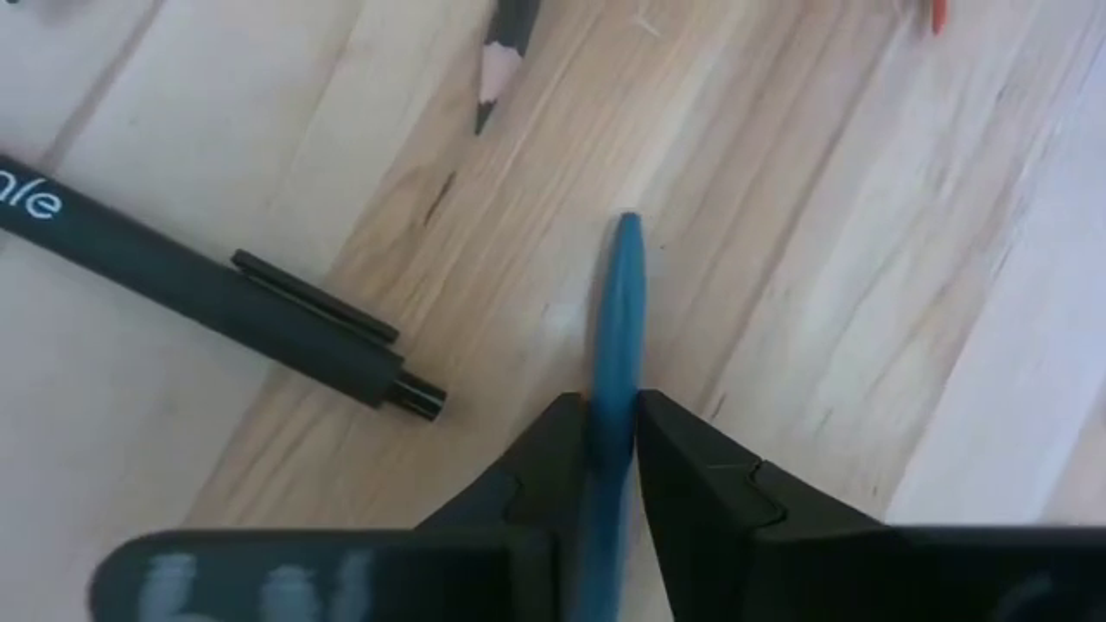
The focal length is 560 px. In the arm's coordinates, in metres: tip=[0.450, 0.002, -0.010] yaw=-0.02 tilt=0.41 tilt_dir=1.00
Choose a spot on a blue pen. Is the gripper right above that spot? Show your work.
Blue pen: pixel (617, 329)
Where the gripper would land: (610, 407)
Error right in the picture: about 0.001 m
Error up in the picture: about 0.015 m
Picture right, in the arm's axes = (cos(yaw), sin(yaw)) = (cos(-0.02), sin(-0.02)) = (1.000, -0.020)
Picture up, in the arm's axes = (-sin(yaw), cos(yaw)) = (0.020, 1.000)
Move = error right * picture right + error up * picture up = 0.001 * (1.000, -0.020) + 0.015 * (0.020, 1.000) = (0.001, 0.015) m
Target = tip + move = (0.450, 0.002) + (0.001, 0.015) = (0.451, 0.017) m
Distance to move = sqrt(0.001^2 + 0.015^2) = 0.015 m
Lined up (within 0.02 m)? 0.015 < 0.02, so yes
